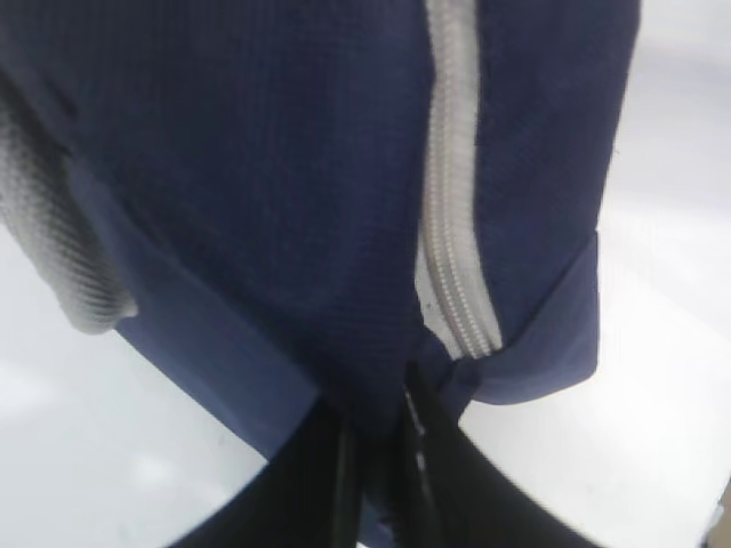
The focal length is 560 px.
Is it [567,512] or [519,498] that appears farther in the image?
[567,512]

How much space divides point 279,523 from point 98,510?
20.1 cm

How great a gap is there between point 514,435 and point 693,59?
28.5 centimetres

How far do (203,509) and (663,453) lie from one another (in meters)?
0.198

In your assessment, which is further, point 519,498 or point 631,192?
point 631,192

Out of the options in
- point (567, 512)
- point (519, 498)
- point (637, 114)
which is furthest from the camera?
point (637, 114)

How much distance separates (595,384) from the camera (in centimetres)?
25.9

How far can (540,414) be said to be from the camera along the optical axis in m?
0.250

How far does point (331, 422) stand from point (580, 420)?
194 mm

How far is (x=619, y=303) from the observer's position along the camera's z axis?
281 millimetres

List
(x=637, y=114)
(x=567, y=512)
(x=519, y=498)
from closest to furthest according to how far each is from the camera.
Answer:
1. (x=519, y=498)
2. (x=567, y=512)
3. (x=637, y=114)

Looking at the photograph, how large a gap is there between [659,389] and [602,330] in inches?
1.40

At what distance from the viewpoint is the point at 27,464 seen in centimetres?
23.3

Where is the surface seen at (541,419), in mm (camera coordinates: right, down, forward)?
(76, 71, 249)

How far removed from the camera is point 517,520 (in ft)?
0.215

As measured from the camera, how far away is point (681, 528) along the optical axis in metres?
0.240

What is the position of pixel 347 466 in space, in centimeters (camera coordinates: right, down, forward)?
(-0.3, 2.9, 7.8)

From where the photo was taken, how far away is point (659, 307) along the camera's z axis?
0.282 metres

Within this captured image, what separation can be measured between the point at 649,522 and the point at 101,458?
9.14 inches

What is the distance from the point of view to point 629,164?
323 millimetres

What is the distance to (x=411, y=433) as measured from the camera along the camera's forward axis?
0.291ft

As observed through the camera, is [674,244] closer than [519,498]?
No

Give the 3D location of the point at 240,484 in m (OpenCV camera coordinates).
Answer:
(-0.053, 0.093, 0.232)
